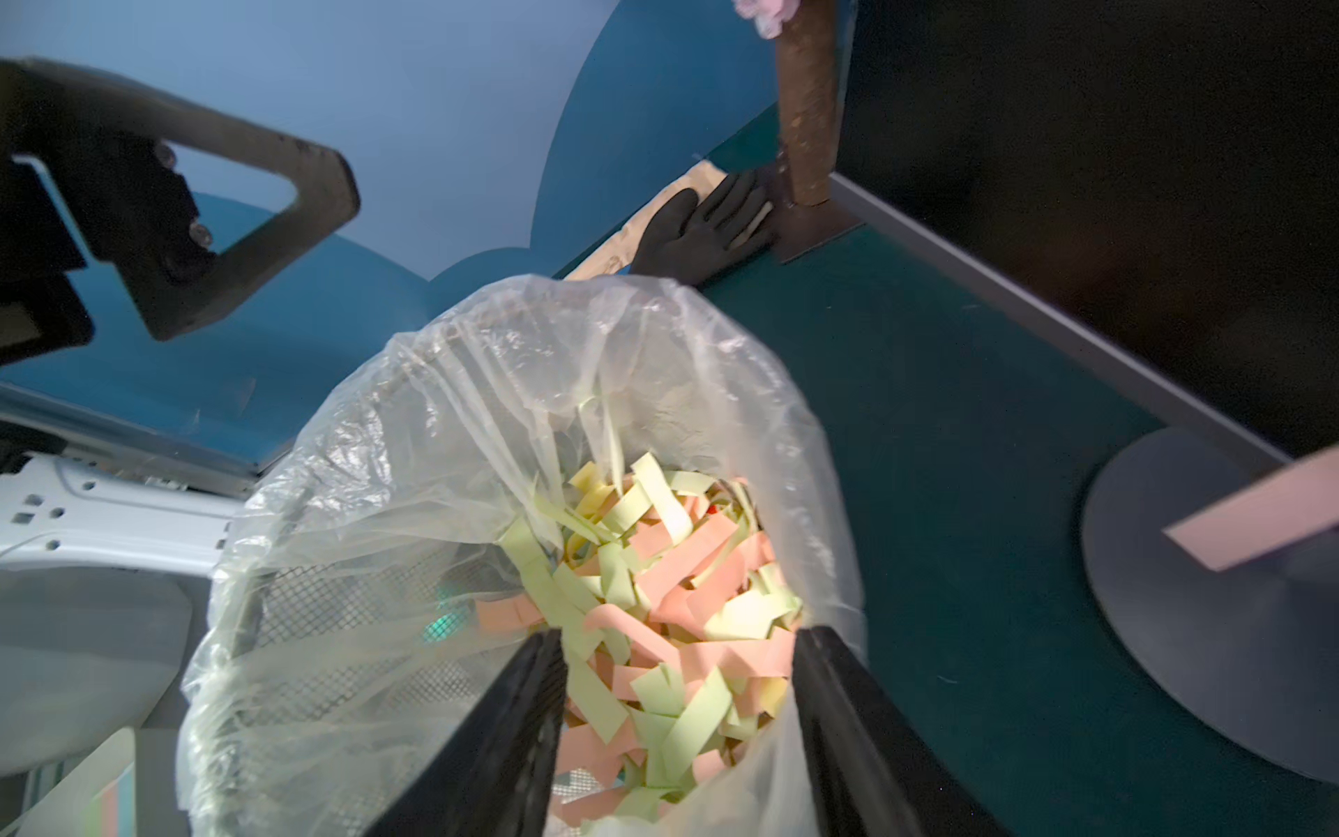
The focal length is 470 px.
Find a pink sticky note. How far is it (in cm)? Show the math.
Position in the image: (685, 556)
Opposite edges: (645, 593), (725, 517)
Apparent size = √((725 − 645)² + (593 − 517)²) = 110 px
Physical size ≈ 7.3 cm
Distance = focal length × physical size ÷ apparent size = 470 × 7.3 ÷ 110 = 31.2 cm
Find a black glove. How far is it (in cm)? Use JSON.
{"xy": [685, 251], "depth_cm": 53.9}
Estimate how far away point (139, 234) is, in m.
0.122
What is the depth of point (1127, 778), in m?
0.286
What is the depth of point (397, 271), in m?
0.579
